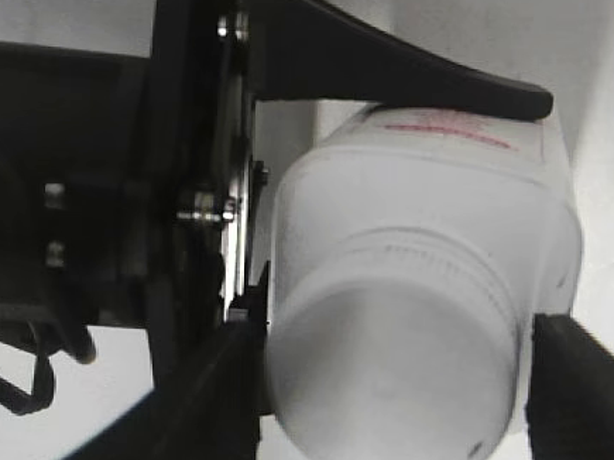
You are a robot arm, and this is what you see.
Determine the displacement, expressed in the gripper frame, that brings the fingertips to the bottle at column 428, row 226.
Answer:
0.6 cm right, then 2.3 cm up, then 1.1 cm forward
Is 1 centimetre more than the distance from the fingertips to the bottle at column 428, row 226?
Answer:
No
